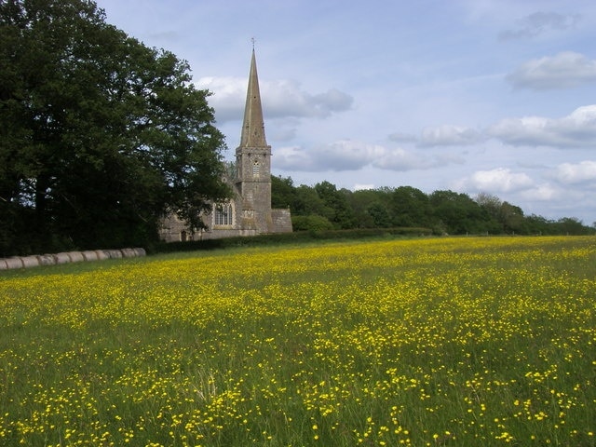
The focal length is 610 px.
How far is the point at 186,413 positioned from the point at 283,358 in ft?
6.58

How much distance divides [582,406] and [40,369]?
20.8 ft

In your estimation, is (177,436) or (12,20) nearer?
(177,436)

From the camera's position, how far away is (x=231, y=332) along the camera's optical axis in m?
9.41

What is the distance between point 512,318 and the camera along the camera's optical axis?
878 centimetres

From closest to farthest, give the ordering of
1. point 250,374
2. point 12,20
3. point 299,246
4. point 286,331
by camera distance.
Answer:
point 250,374, point 286,331, point 12,20, point 299,246

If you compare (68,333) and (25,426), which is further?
(68,333)

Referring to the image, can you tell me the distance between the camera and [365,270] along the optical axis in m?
19.1

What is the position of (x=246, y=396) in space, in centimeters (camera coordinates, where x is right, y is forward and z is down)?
(-52, 608, 172)

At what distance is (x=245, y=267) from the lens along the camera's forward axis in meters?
22.8

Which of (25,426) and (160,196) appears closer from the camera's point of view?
(25,426)

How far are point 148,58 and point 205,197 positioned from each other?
31.7 ft

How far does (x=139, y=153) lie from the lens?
34.9 metres

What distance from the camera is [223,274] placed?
20141 mm

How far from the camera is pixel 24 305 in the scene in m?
14.2

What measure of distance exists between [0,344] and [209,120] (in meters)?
31.2

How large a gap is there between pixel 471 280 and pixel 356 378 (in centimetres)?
863

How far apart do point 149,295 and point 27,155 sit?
15716 mm

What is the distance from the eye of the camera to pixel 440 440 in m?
4.61

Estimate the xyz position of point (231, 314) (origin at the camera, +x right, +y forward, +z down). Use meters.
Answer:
(-1.20, 11.02, 1.64)

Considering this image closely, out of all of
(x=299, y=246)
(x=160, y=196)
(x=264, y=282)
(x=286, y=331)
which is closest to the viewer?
(x=286, y=331)

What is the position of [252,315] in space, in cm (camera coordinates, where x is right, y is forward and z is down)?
(-80, 1084, 163)

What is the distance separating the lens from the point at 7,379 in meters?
7.44
